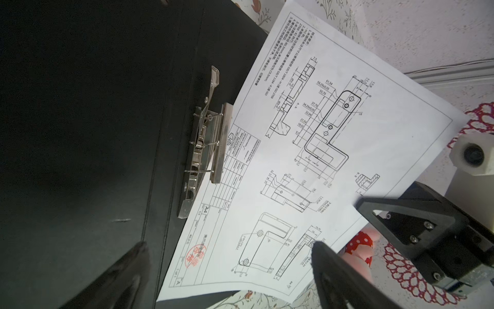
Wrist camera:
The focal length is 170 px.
If the hand sits mid-frame, which side of it, left or right, has less room to spare because of the folder?
Answer:
left
When the folder is dragged toward the photo's centre, which side of it trails, left or right?
Answer:
left
